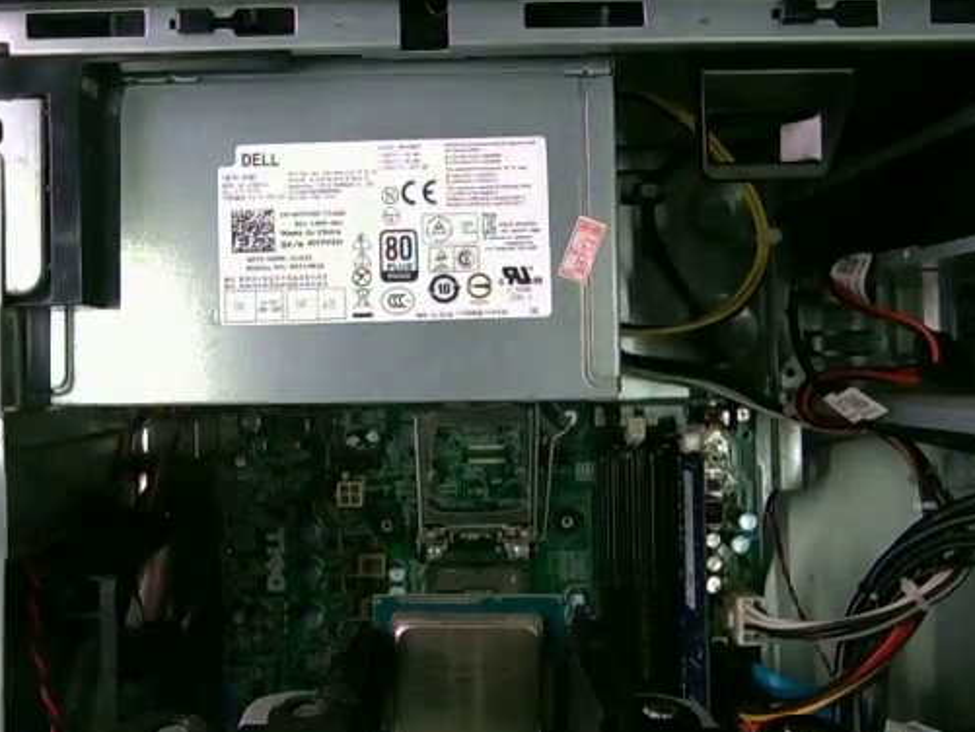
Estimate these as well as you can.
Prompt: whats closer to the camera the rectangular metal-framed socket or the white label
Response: The white label.

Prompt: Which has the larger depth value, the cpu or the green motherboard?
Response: The green motherboard.

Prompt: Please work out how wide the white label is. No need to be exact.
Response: Around 43 mm.

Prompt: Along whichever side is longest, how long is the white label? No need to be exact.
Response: Around 78 mm.

